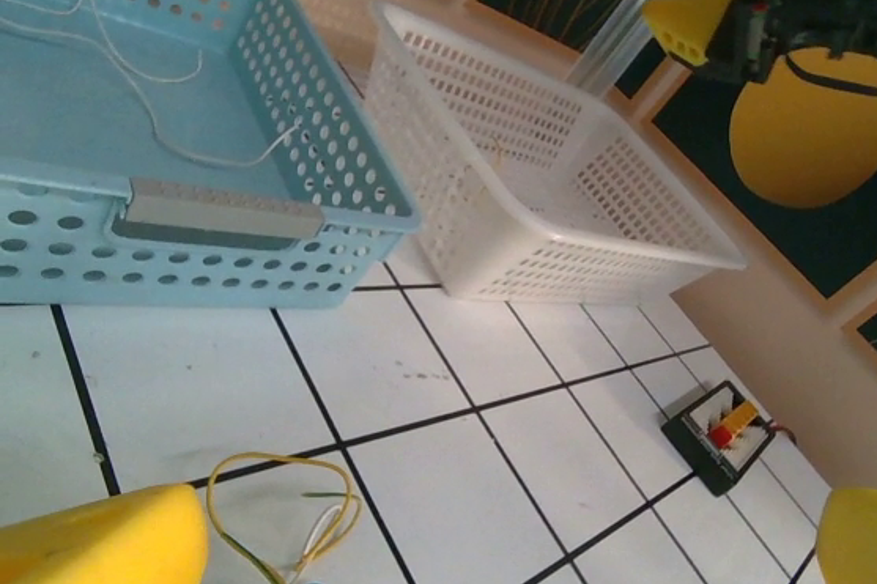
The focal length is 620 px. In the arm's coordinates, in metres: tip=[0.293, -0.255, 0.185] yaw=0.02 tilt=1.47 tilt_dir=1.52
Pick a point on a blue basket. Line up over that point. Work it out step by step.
Blue basket: at (221, 210)
Where the gripper would land: below the image
Gap right in the image ≈ -0.076 m
Gap up in the image ≈ 0.164 m
Image right, in the arm's axes = (cos(yaw), sin(yaw)) = (cos(0.02), sin(0.02)) = (1.000, 0.020)
Image up, in the arm's axes = (-sin(yaw), cos(yaw)) = (-0.020, 1.000)
Move = gap right × image right + gap up × image up = -0.076 × (1.000, 0.020) + 0.164 × (-0.020, 1.000) = (-0.079, 0.162) m
Target = tip + move = (0.293, -0.255) + (-0.079, 0.162) = (0.214, -0.093) m
Distance to move = √((-0.079)² + 0.162²) = 0.180 m
Lined up already (within 0.02 m)? 0.180 ≥ 0.02, so no
